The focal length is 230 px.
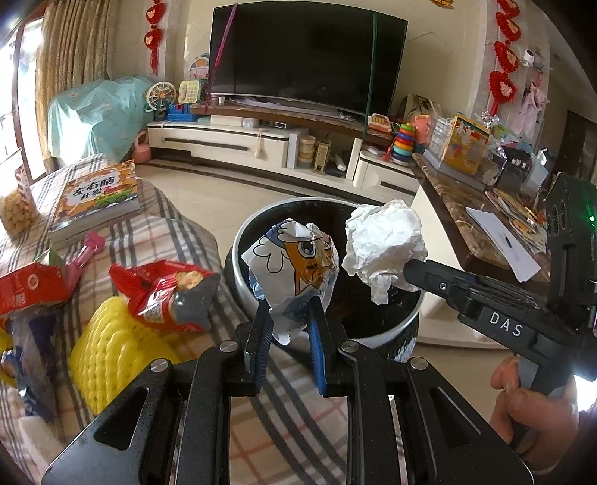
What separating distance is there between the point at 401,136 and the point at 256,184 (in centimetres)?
87.8

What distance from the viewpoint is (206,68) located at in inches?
48.93

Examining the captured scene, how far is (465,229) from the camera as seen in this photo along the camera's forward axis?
41.8 centimetres

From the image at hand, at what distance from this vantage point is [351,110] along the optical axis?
3.662ft

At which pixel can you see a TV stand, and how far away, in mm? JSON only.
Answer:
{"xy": [229, 153], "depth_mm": 1327}

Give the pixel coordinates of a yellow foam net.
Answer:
(112, 358)

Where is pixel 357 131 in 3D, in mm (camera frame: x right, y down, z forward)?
(369, -600, 1071)

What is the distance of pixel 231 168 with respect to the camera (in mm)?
1410

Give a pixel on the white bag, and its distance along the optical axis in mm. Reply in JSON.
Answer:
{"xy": [384, 242], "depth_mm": 158}

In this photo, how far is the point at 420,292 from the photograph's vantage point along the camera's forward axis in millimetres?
189

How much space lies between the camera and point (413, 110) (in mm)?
1067

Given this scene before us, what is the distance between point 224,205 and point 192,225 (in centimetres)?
94.2

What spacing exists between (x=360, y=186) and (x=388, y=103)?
0.523m

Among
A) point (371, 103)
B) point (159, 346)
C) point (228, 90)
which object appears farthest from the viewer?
point (228, 90)

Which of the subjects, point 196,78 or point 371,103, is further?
point 196,78

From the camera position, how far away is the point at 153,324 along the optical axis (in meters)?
0.123

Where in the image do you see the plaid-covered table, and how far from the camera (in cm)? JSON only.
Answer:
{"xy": [179, 238], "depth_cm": 23.1}

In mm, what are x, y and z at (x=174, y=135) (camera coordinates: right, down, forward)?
(-791, -771, 1349)

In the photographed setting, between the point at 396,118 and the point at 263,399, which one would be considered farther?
the point at 396,118

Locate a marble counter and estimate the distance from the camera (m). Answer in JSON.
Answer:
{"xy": [459, 216], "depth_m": 0.454}

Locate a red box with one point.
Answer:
[30, 287]

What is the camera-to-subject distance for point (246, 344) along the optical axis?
0.256 feet

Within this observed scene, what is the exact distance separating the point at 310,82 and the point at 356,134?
423 millimetres
